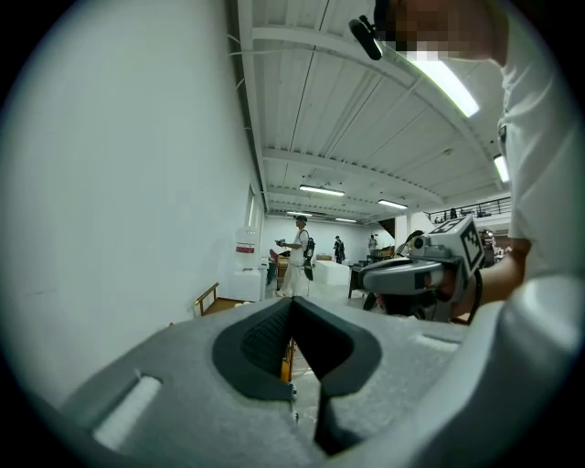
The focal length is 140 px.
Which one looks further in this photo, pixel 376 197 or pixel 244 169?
pixel 376 197

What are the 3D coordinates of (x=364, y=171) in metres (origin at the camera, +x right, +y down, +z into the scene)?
(1.546, -1.290, 2.538)

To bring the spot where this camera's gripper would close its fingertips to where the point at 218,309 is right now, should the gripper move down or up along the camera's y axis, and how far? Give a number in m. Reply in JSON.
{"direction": "down", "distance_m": 0.549}

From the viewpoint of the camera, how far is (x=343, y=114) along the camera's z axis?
4.585 ft

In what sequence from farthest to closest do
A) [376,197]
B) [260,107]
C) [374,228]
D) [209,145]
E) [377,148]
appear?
1. [374,228]
2. [376,197]
3. [377,148]
4. [260,107]
5. [209,145]

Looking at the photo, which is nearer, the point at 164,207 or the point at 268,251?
the point at 164,207

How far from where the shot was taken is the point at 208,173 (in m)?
0.961

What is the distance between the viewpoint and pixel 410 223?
13.577ft

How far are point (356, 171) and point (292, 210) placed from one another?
259.2 cm

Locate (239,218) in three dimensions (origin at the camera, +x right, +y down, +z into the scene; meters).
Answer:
(-0.791, -0.234, 2.057)

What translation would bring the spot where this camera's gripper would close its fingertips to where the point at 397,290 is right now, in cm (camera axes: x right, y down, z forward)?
(11.8, 1.4, 2.2)

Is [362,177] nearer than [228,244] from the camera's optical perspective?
No

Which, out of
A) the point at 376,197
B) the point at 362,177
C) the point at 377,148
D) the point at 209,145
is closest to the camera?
the point at 209,145

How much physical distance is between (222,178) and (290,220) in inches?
145.93

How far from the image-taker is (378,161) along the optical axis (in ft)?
7.348

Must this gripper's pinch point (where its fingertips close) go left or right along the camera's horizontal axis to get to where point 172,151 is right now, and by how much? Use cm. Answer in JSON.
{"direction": "left", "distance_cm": 61.6}

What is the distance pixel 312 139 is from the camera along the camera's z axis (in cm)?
197.1

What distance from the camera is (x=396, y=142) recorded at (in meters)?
1.626

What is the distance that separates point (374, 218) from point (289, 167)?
3705 millimetres

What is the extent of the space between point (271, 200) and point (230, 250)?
3.149m

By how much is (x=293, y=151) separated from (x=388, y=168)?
2.020 m

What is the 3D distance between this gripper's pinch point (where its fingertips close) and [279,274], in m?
4.463

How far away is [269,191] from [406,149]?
11.349ft

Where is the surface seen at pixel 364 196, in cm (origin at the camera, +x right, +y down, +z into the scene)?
(237.6, -116.0, 404.1)

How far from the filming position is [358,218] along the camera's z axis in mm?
4691

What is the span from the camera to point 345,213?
15.471ft

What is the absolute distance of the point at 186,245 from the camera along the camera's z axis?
2.529 feet
